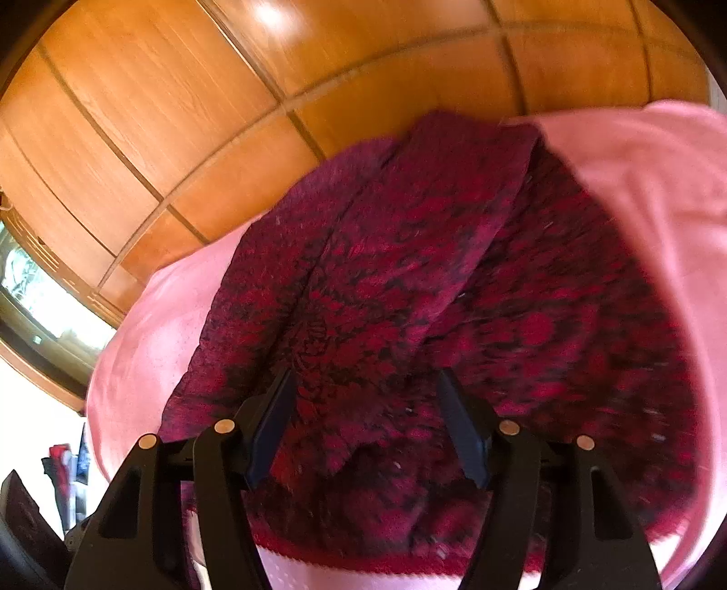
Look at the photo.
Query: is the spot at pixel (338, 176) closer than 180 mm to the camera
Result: No
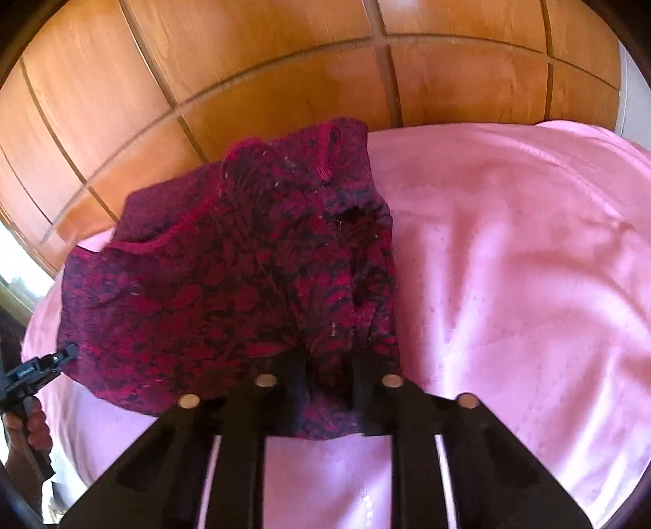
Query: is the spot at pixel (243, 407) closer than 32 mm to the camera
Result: No
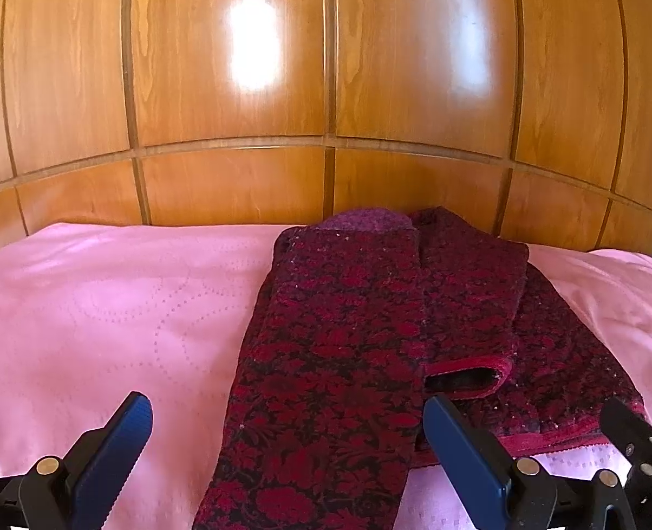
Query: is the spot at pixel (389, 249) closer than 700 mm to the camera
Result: Yes
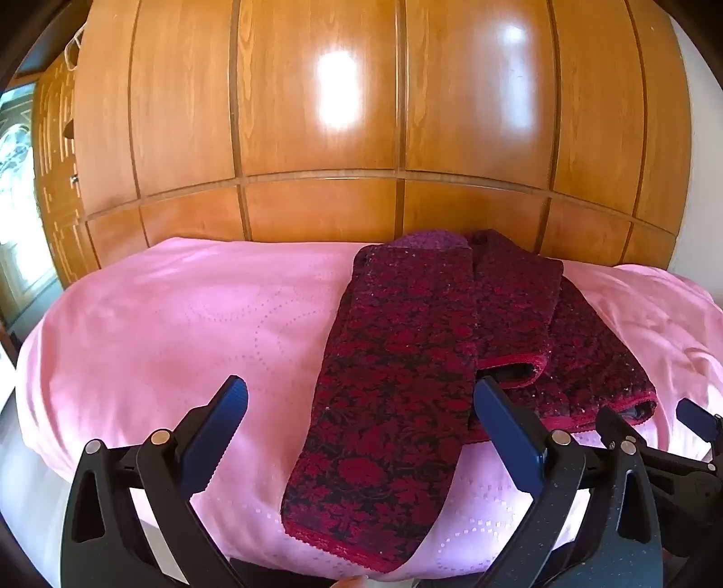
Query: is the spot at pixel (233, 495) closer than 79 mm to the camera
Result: No
